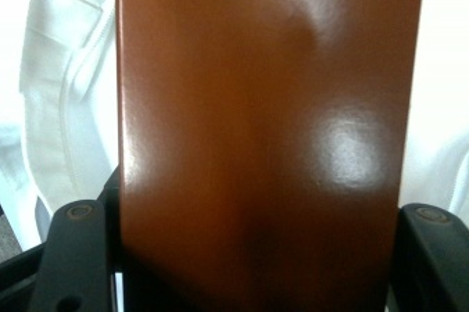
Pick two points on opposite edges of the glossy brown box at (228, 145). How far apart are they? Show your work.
Physical span ≈ 6.2 cm
Edges: (120, 145), (403, 145)
Span in the image = 403 − 120 = 283 px
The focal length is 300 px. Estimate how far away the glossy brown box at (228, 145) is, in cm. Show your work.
Depth = focal length × physical span ÷ span in the image = 300 × 6.2 ÷ 283 = 6.6 cm
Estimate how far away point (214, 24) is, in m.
0.063
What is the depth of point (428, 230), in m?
0.065
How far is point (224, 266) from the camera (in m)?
0.071
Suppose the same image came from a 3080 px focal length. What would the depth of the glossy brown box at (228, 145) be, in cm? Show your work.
Depth = focal length × physical span ÷ span in the image = 3080 × 6.2 ÷ 283 = 67.5 cm
